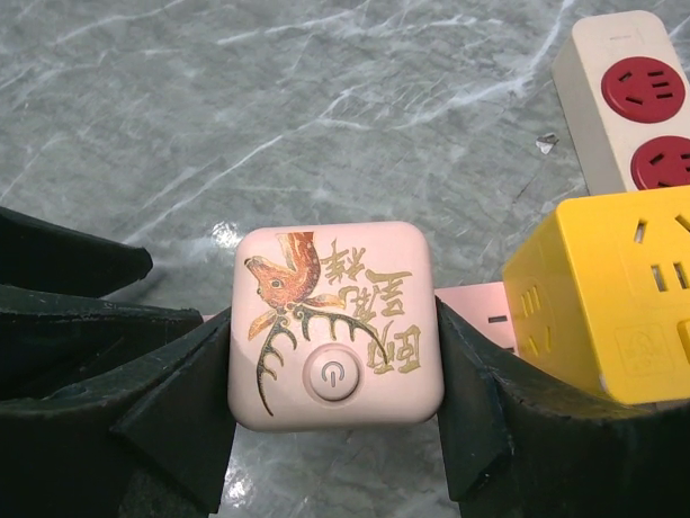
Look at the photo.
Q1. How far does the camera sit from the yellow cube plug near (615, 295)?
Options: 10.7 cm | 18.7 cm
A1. 10.7 cm

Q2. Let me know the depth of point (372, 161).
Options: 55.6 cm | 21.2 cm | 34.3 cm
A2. 21.2 cm

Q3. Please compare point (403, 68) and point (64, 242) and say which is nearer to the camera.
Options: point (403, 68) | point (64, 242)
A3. point (64, 242)

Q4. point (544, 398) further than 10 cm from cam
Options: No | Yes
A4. No

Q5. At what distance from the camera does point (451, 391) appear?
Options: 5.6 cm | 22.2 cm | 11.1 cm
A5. 11.1 cm

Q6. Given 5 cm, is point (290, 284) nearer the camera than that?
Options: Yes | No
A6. No

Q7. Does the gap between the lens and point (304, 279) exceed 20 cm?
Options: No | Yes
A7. No

